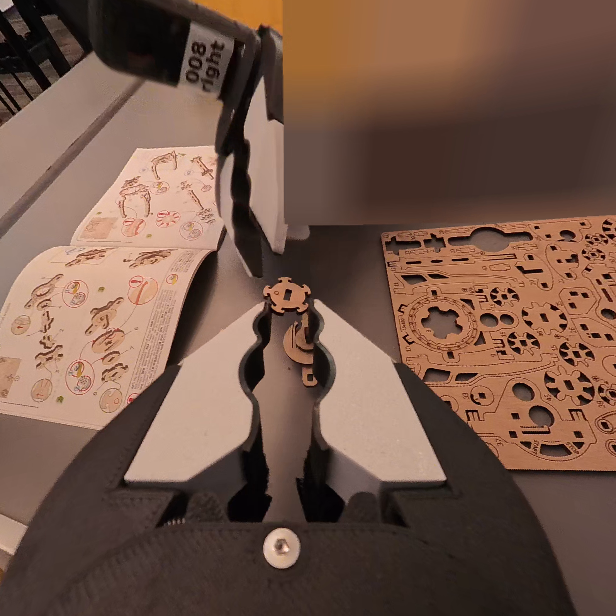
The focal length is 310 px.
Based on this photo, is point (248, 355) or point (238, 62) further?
point (238, 62)

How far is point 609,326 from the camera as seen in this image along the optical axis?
18.6cm

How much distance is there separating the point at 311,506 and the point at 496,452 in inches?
3.74

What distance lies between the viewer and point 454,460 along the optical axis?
0.067 m

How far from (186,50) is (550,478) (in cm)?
31.1

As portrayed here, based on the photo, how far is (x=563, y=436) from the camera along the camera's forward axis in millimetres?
154

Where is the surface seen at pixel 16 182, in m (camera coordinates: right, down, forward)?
(-0.335, -0.141, 0.349)

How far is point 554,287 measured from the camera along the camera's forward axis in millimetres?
205

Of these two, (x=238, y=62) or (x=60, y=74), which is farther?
(x=60, y=74)

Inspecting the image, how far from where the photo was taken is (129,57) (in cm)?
19.2

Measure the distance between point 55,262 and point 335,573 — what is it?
29.0 centimetres

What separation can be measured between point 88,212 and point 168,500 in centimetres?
33.5

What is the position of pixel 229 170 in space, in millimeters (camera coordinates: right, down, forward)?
(-51, -86, 204)

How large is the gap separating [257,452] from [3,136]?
23.44 inches

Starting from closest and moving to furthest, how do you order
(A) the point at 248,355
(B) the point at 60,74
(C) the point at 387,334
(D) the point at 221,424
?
(D) the point at 221,424 < (A) the point at 248,355 < (C) the point at 387,334 < (B) the point at 60,74

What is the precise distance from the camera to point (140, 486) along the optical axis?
5.9 cm

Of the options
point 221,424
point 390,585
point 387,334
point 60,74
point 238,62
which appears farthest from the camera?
point 60,74

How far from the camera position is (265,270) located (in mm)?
238

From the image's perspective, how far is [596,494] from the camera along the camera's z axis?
0.141m

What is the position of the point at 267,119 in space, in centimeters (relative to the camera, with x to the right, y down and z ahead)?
(-2.1, -9.2, 16.1)

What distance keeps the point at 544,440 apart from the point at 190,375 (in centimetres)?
17.0

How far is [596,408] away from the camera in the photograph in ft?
0.529
